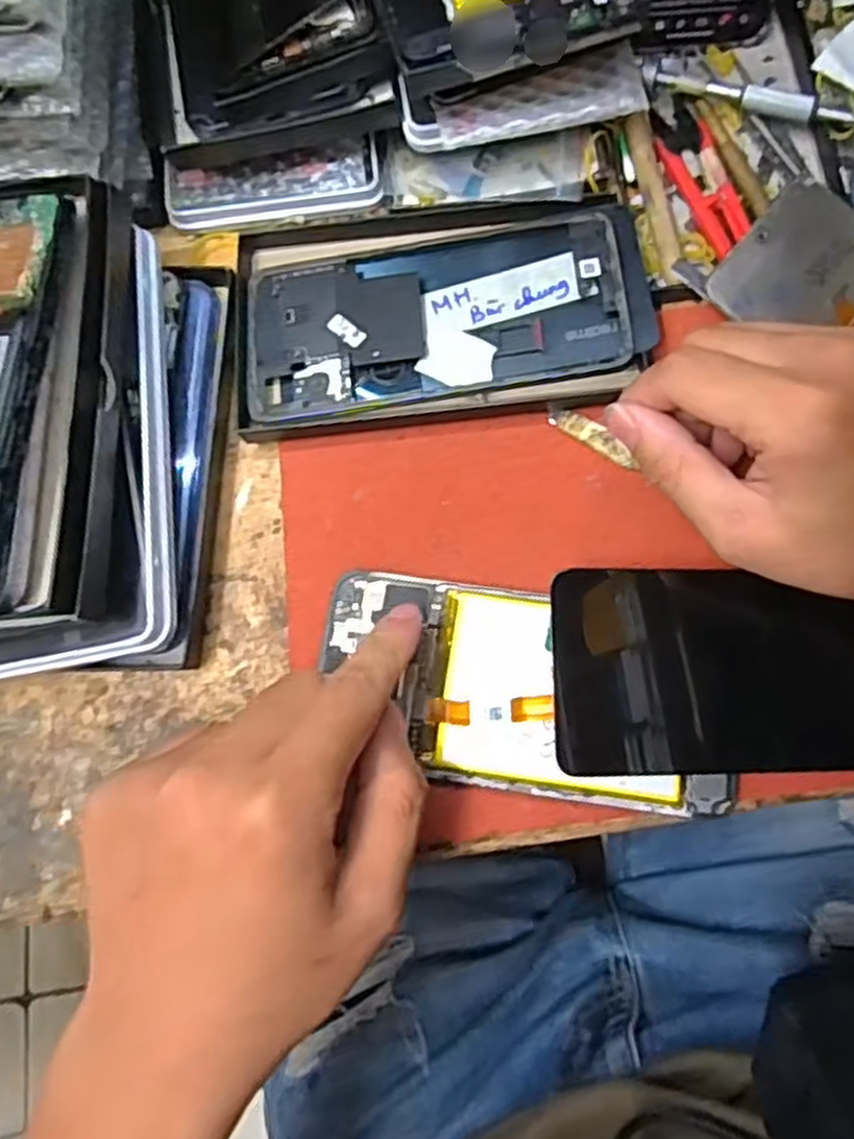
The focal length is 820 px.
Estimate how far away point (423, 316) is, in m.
0.343
